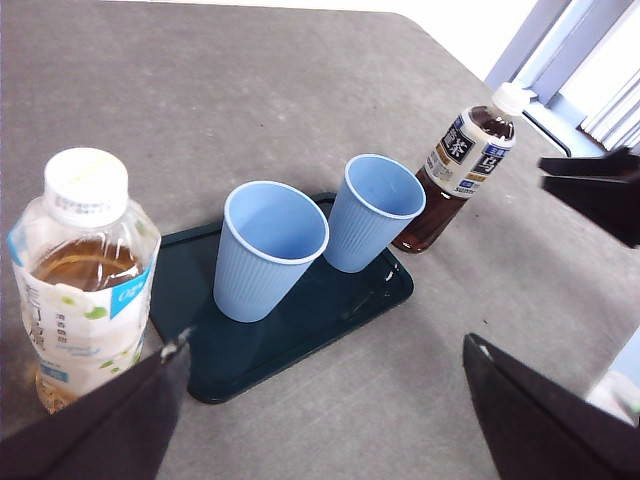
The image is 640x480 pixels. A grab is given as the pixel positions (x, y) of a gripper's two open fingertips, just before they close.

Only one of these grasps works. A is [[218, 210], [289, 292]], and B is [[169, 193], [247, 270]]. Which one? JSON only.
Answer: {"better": "A", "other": "finger_hits_object"}

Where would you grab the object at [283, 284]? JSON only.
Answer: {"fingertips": [[214, 219], [308, 282]]}

